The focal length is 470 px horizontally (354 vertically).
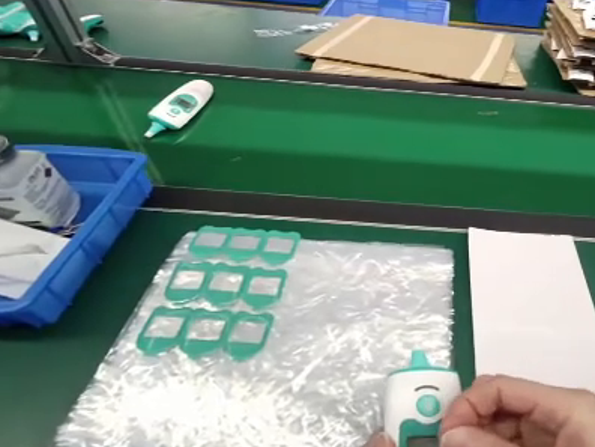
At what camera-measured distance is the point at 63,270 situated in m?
0.444

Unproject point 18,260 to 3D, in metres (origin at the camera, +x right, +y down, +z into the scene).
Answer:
(-0.221, 0.033, 0.484)

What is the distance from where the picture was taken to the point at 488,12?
97.39 inches

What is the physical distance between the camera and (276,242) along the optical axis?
0.456m

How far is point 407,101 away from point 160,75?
0.420m

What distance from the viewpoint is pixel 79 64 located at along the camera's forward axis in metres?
0.811

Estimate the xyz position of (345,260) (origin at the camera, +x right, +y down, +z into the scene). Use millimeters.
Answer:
(43, 43, 437)

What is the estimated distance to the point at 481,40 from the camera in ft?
2.584

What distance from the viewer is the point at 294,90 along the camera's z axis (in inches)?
26.82

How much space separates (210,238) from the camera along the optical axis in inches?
18.29

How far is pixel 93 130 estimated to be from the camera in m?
1.039

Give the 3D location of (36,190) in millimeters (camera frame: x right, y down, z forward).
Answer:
(-213, -43, 474)

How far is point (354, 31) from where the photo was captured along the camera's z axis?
79.9 cm
